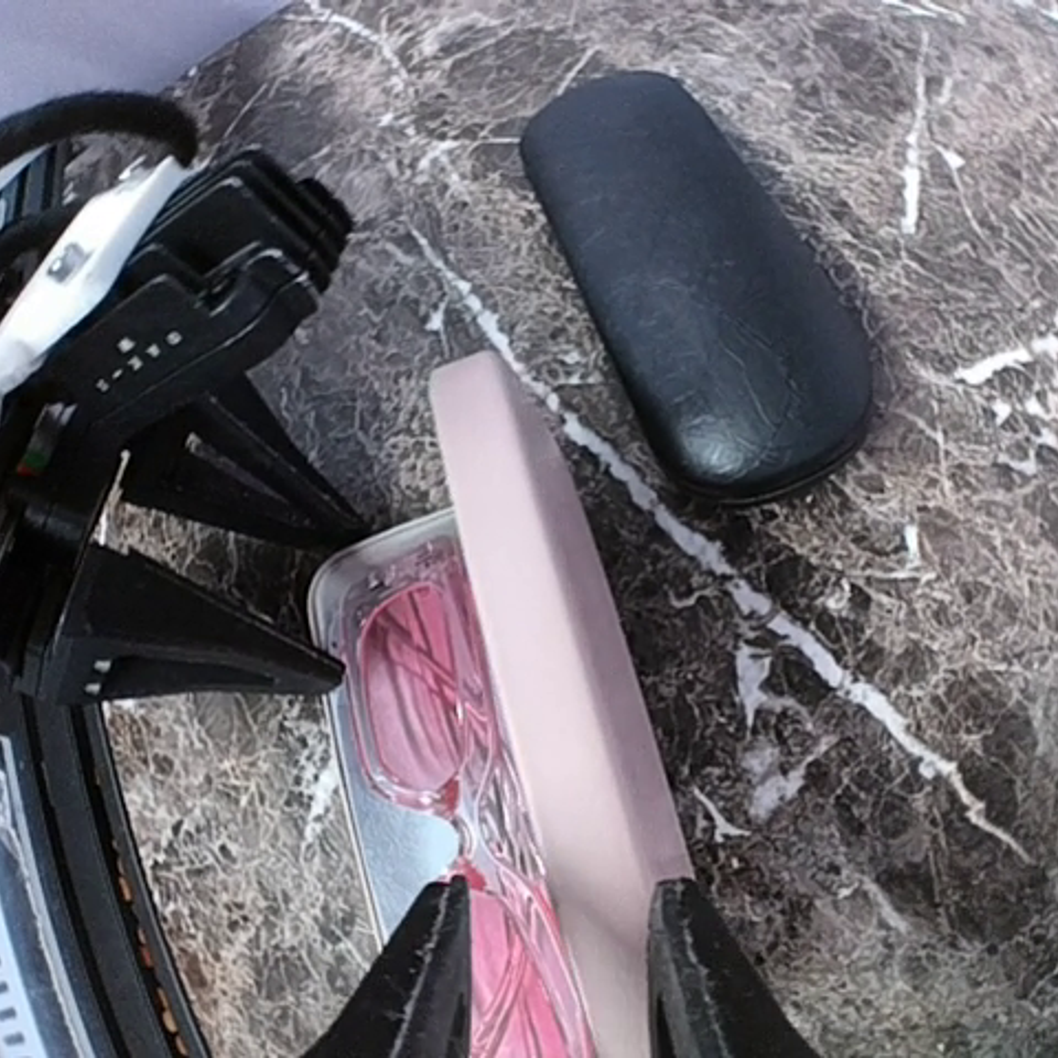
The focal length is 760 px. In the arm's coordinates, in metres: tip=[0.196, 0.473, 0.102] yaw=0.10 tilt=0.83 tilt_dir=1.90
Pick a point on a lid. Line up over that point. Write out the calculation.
Lid: pixel (560, 662)
Where the gripper would land: (564, 911)
Gap right in the image ≈ -0.001 m
Gap up in the image ≈ 0.037 m
Image right, in the arm's axes = (cos(yaw), sin(yaw)) = (cos(0.10), sin(0.10)) = (0.995, 0.100)
Image up, in the arm's axes = (-sin(yaw), cos(yaw)) = (-0.100, 0.995)
Move = gap right · image right + gap up · image up = -0.001 · (0.995, 0.100) + 0.037 · (-0.100, 0.995) = (-0.005, 0.037) m
Target = tip + move = (0.196, 0.473) + (-0.005, 0.037) = (0.191, 0.510) m
Distance to move = √((-0.005)² + 0.037²) = 0.037 m
Lined up to begin with (within 0.02 m)? 0.037 ≥ 0.02, so no
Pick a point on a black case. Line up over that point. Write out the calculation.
Black case: pixel (741, 353)
Where the gripper would land: (564, 911)
Gap right in the image ≈ 0.033 m
Gap up in the image ≈ 0.115 m
Image right, in the arm's axes = (cos(yaw), sin(yaw)) = (cos(0.10), sin(0.10)) = (0.995, 0.100)
Image up, in the arm's axes = (-sin(yaw), cos(yaw)) = (-0.100, 0.995)
Move = gap right · image right + gap up · image up = 0.033 · (0.995, 0.100) + 0.115 · (-0.100, 0.995) = (0.021, 0.118) m
Target = tip + move = (0.196, 0.473) + (0.021, 0.118) = (0.217, 0.591) m
Distance to move = √(0.021² + 0.118²) = 0.120 m
Lined up to begin with (within 0.02 m)? 0.120 ≥ 0.02, so no
